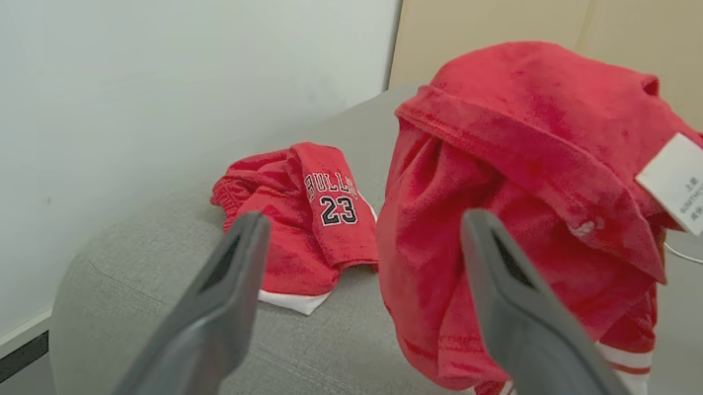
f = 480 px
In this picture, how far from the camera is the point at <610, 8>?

130 cm

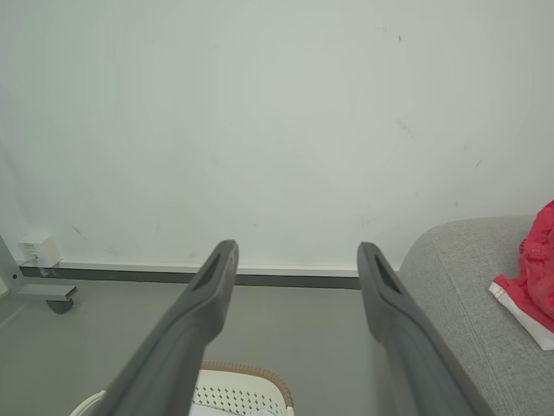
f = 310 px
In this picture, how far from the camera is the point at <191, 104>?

70 cm

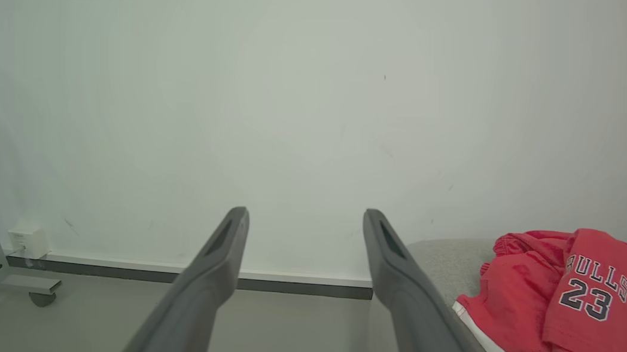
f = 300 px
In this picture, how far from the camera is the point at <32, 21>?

68 cm

